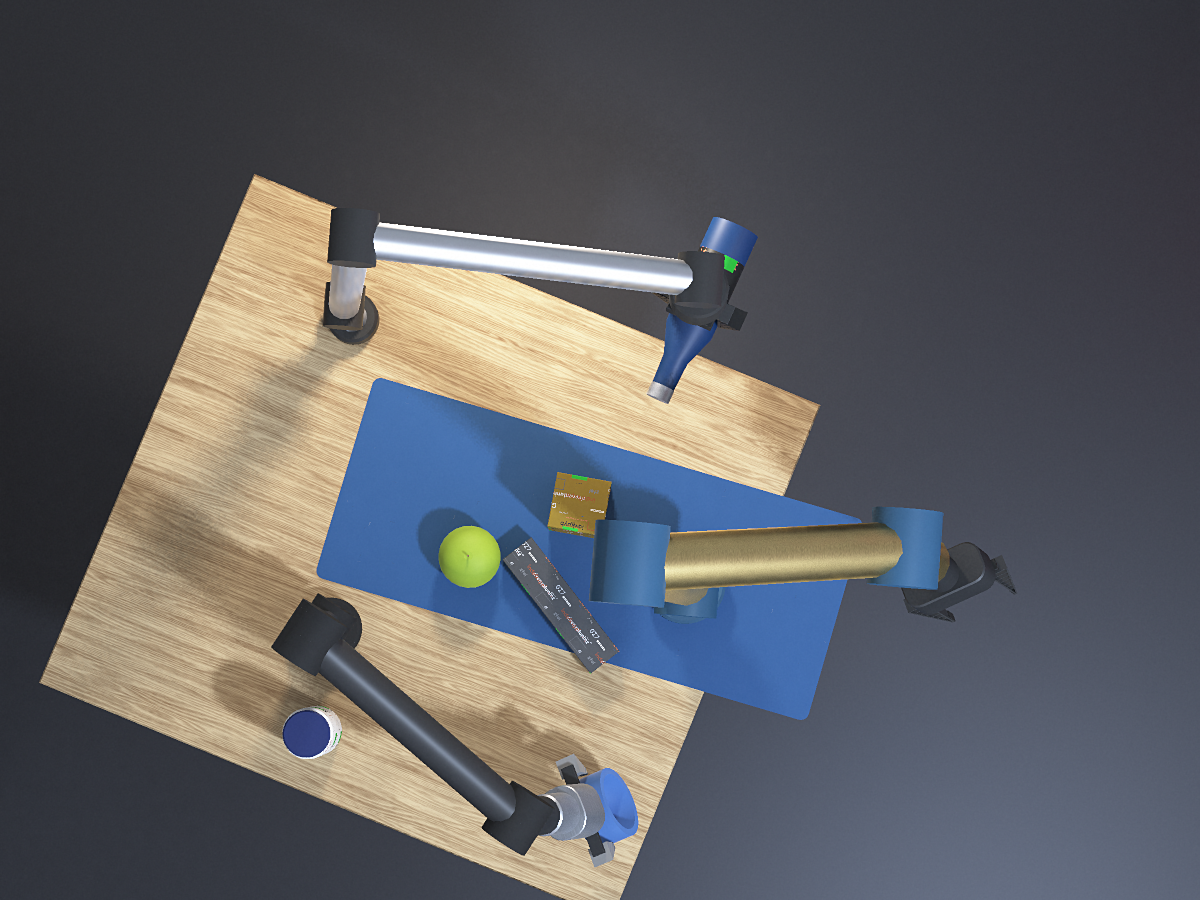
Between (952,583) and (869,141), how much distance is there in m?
1.438

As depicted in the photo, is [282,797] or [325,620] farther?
[282,797]

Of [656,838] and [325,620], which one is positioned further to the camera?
[656,838]

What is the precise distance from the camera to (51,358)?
4.519m

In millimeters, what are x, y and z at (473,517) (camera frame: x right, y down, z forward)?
(-170, 91, 3719)

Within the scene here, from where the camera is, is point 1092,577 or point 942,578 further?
point 1092,577

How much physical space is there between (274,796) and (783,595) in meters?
1.140

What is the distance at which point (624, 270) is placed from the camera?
3027mm

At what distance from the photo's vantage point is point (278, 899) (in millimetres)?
4459

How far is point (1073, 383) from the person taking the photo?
452.0cm

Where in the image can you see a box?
(560, 605)

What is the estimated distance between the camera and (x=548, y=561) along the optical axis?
12.069 feet

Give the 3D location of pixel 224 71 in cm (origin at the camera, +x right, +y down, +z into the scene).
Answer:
(-61.7, -62.2, 455.2)

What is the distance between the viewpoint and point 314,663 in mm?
3203

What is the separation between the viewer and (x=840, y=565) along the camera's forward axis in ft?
10.150

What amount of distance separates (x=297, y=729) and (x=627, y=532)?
30.70 inches

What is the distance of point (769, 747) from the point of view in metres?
4.478

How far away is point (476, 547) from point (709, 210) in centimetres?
109.1
